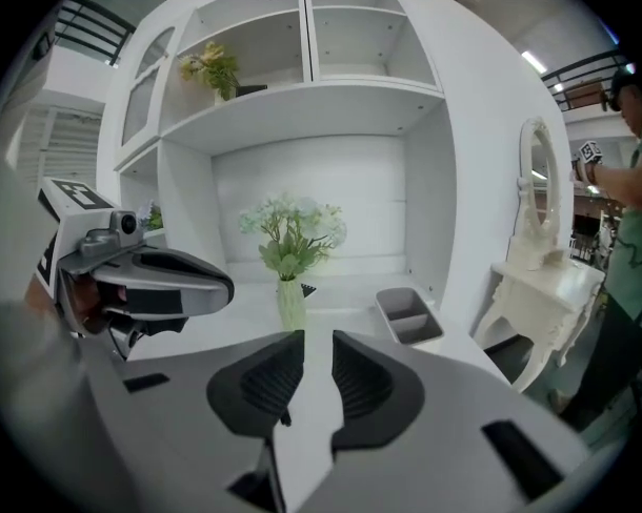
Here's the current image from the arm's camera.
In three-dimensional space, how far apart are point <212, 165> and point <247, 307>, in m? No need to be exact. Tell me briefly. The Euclidean distance from point <212, 165> to point <247, 307> measures 0.55 m.
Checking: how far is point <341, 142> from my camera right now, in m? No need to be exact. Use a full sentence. From the viewpoint of this photo, point <341, 142> is 0.46 m away.
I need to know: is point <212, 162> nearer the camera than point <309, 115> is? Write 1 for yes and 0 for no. 0
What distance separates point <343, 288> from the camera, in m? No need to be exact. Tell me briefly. The camera depth at point <343, 288> is 0.49 m.
